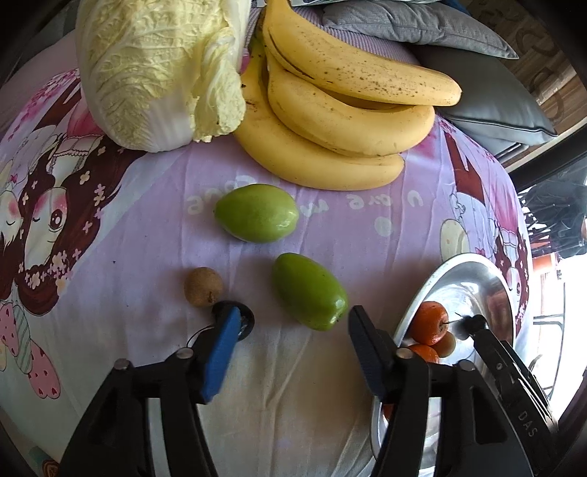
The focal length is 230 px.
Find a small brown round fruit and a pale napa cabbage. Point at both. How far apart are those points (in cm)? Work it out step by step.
Small brown round fruit: at (202, 285), depth ≈ 12.4 cm
Pale napa cabbage: at (145, 103), depth ≈ 7.9 cm
Difference across the image ≈ 10.0 cm
Depth difference = 12.4 − 7.9 = 4.5 cm
Straight-line distance = √(difference across the image² + depth difference²) = √(10.0² + 4.5²) = 11.0 cm
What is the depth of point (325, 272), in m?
0.135
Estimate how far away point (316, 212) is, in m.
0.172
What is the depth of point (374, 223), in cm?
17.9
